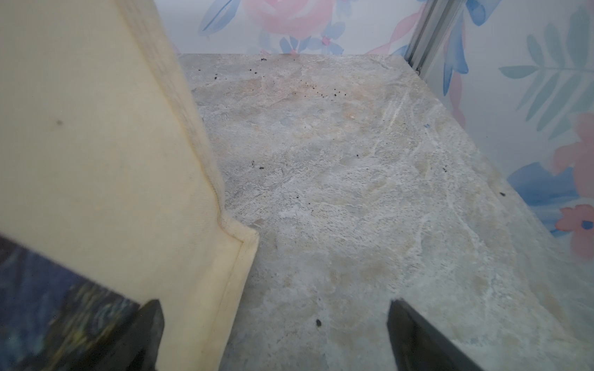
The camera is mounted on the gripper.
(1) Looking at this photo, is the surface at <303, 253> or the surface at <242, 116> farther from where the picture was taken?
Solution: Of the surface at <303, 253> and the surface at <242, 116>, the one farther from the camera is the surface at <242, 116>.
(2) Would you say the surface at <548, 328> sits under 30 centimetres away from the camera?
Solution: Yep.
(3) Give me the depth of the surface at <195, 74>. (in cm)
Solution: The surface at <195, 74> is at a depth of 31.8 centimetres.
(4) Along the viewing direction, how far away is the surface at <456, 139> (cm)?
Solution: Seen from the camera, the surface at <456, 139> lies at a depth of 28.9 centimetres.
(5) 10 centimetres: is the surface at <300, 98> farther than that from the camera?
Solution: Yep.
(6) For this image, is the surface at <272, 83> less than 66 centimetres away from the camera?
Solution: Yep.
